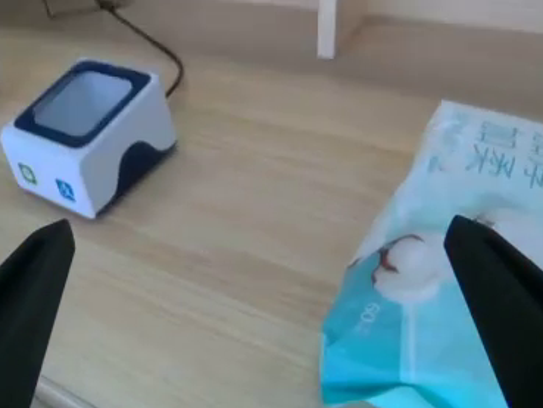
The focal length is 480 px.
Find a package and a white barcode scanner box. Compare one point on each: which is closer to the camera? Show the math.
Package: pixel (515, 173), depth ~ 26.1 cm
White barcode scanner box: pixel (90, 137), depth ~ 35.1 cm
Compare the depths: 26.1 < 35.1
Answer: package
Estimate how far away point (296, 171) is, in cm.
38.5
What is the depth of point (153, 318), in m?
0.317
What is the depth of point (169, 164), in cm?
41.4
